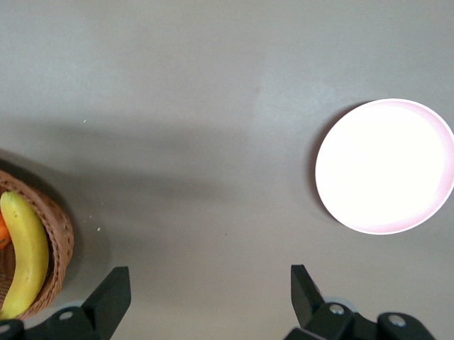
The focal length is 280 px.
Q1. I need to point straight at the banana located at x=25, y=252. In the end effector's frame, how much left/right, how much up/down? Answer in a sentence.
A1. It's 0.296 m to the left and 0.092 m down in the gripper's frame.

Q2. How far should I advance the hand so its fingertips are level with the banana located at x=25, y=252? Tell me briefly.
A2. 0.243 m in the pointing direction.

